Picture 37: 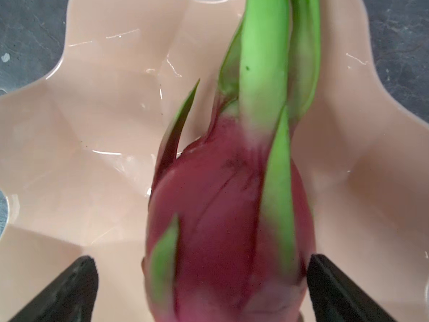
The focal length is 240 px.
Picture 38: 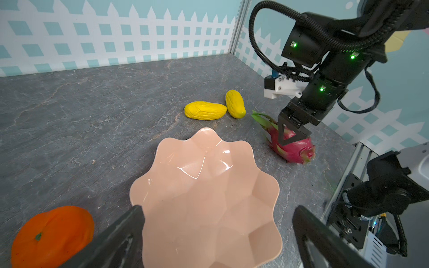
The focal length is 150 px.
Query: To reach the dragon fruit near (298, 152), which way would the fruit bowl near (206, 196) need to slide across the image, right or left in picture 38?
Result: Right.
